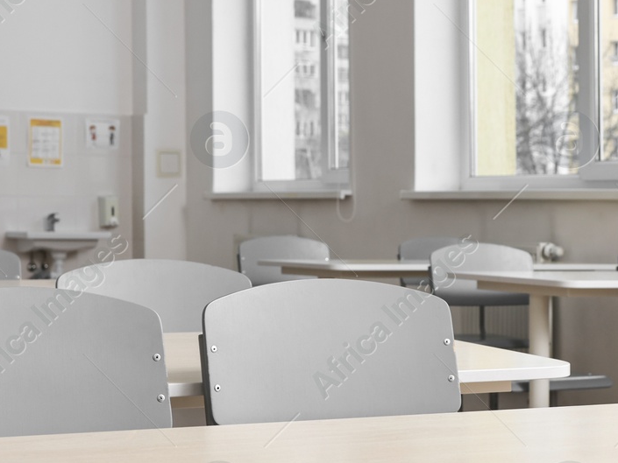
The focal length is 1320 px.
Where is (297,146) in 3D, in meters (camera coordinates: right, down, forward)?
(-0.07, -0.51, 8.05)

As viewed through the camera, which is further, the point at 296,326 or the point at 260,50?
the point at 260,50

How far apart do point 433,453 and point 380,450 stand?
6 cm

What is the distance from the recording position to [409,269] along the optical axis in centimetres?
473

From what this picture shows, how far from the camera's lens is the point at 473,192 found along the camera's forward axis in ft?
20.4

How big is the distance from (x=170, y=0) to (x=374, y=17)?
6.79ft

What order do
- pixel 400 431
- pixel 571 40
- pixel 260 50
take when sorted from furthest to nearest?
1. pixel 260 50
2. pixel 571 40
3. pixel 400 431

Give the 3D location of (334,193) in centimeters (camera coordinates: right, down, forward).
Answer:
(14, -21, 727)

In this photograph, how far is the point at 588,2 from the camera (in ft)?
19.0

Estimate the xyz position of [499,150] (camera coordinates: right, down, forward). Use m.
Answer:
(0.95, -0.40, 6.53)

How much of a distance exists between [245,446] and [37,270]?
23.2 feet

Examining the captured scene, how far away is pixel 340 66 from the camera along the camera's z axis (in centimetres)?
752

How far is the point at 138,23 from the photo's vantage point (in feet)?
28.3

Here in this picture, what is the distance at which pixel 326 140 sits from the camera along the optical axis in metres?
7.66

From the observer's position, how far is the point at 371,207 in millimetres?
7020

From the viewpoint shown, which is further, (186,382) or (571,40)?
(571,40)

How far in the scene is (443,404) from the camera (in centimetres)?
186

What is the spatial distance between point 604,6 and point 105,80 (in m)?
3.83

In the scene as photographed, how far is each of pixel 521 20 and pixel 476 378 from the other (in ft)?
15.2

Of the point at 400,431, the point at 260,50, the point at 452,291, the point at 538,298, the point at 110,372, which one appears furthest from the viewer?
the point at 260,50

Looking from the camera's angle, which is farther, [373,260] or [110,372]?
[373,260]

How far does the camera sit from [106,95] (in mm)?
8582

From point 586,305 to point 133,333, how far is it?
4.06 m
